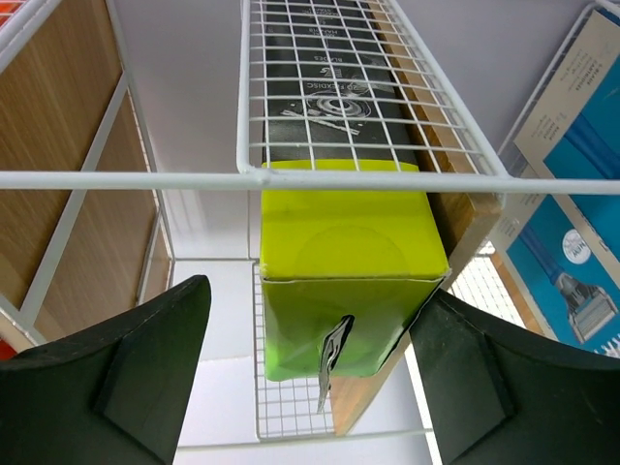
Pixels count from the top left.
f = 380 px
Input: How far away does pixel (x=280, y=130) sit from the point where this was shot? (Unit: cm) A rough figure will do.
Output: 12cm.
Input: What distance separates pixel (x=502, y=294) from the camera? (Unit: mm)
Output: 453mm.
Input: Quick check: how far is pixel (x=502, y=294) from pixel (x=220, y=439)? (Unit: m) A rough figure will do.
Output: 0.56m.
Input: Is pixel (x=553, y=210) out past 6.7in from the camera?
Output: Yep.
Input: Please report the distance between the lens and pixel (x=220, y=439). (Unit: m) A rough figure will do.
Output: 0.70m.
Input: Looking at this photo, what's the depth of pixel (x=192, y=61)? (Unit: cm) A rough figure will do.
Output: 26cm.
